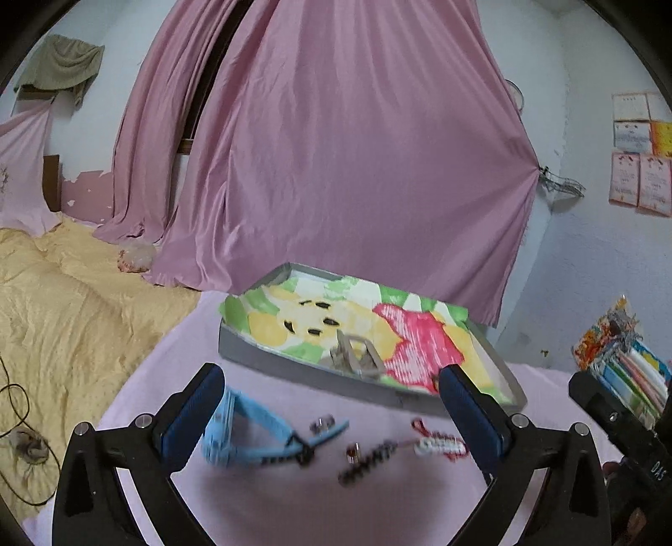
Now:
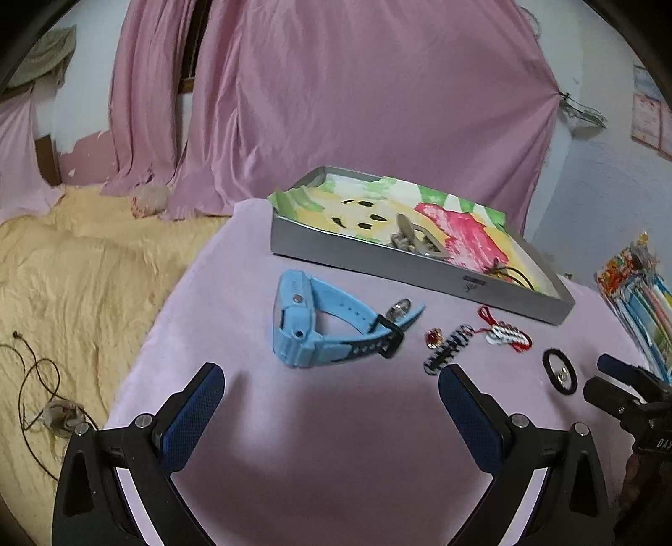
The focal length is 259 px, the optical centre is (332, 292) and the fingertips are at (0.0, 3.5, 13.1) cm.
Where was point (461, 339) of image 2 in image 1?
[383, 454]
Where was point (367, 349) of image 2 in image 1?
[280, 460]
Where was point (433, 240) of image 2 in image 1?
[373, 353]
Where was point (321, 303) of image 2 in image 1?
[248, 414]
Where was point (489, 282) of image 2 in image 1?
[422, 397]
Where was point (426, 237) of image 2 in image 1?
[367, 350]
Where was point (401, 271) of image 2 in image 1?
[333, 387]
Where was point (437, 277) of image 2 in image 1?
[369, 393]
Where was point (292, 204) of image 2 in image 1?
[246, 308]
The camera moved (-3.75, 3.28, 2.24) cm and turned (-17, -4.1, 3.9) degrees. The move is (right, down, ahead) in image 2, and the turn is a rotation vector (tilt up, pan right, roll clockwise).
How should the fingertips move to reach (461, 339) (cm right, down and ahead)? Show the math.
Match in image 1: (383, 454)
Lens distortion: too large to triangulate
Estimated depth ~ 18.0 cm
Right of the camera ~ 10.0 cm
Down from the camera ~ 3.6 cm
From the fingertips = (right, down, depth) - fingertips = (10.0, 3.6, 18.0) - (0.0, 3.5, 13.1) = (10.0, 0.1, 4.9) cm
Is that point where the fingertips would close? no
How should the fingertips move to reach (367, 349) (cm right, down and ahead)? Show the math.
Match in image 1: (280, 460)
Lens distortion: too large to triangulate
Estimated depth ~ 14.6 cm
Right of the camera = (x - centre x) * depth / focal length = (367 - 332) * 14.6 / 259 = 2.0 cm
Down from the camera = (y - centre y) * depth / focal length = (349 - 292) * 14.6 / 259 = 3.2 cm
From the fingertips = (right, down, depth) - fingertips = (2.0, 3.2, 14.6) - (0.0, 3.5, 13.1) = (2.0, -0.3, 1.5) cm
Is that point where the fingertips would close? no
